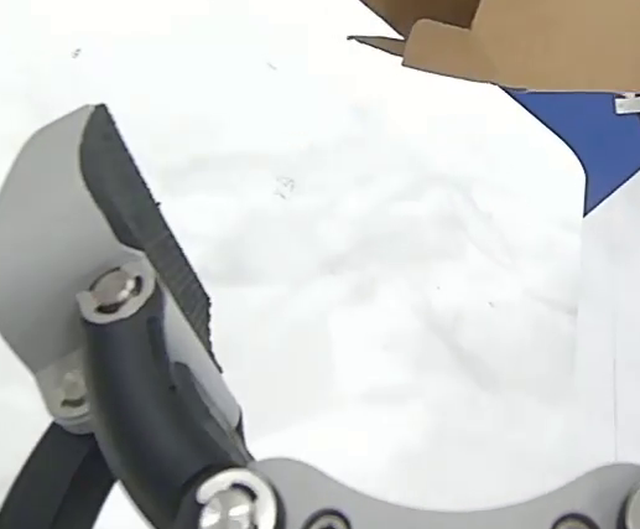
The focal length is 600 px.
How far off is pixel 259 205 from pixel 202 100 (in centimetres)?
9.7

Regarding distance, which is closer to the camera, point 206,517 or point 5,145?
point 206,517

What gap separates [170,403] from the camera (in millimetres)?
79

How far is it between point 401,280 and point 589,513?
1.293 ft

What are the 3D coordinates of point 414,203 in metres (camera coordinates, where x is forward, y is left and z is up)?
(0.511, -0.080, 0.050)

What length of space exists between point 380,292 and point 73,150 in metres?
0.36

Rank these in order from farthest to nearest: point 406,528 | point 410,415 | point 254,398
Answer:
1. point 410,415
2. point 254,398
3. point 406,528

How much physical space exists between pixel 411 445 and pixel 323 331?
87 mm

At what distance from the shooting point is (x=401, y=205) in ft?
1.65

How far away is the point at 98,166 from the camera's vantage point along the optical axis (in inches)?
3.79

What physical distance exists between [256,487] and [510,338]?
439 millimetres

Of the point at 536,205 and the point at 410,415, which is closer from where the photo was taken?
the point at 410,415

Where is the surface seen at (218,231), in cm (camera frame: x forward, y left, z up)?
(40.0, 6.3, 2.2)

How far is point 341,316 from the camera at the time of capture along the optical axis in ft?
1.35

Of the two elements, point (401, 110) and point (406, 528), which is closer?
point (406, 528)

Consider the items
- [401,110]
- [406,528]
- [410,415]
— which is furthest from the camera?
[401,110]

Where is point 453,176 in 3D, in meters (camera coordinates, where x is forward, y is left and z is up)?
(0.566, -0.128, 0.082)

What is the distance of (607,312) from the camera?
2066 millimetres

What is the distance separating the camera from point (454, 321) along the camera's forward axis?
0.46 metres

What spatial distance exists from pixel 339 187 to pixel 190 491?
412mm

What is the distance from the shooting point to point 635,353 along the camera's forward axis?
202.8 cm

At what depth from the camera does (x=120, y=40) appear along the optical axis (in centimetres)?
44.5

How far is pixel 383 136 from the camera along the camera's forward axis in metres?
0.54
